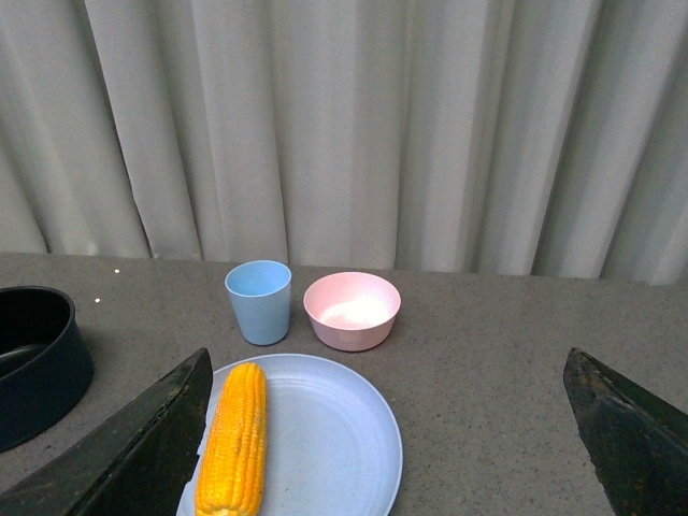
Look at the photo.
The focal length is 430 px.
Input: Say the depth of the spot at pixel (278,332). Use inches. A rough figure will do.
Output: It's about 21 inches away.
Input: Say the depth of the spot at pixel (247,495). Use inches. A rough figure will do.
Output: It's about 12 inches away.
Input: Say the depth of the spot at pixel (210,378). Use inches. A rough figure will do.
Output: It's about 4 inches away.
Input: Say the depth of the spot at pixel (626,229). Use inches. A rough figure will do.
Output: It's about 25 inches away.
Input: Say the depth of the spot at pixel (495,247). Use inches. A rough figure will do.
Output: It's about 27 inches away.
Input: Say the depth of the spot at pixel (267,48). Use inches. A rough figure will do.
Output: It's about 21 inches away.
